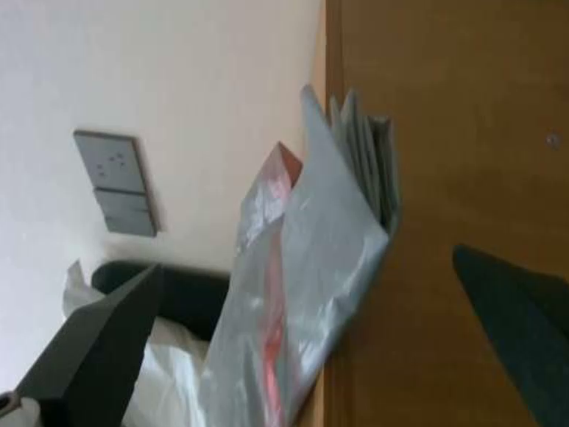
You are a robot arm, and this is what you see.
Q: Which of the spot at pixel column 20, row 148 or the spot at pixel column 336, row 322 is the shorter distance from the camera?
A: The spot at pixel column 336, row 322.
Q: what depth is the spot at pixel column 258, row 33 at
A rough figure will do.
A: 41 centimetres.
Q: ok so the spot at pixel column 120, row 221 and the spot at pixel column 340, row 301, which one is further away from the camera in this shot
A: The spot at pixel column 120, row 221.
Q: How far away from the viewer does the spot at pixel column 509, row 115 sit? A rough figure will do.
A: 26 centimetres.
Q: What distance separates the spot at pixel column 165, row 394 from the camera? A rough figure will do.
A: 64 centimetres.
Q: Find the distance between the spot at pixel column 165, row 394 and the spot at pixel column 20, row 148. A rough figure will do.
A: 39 centimetres.
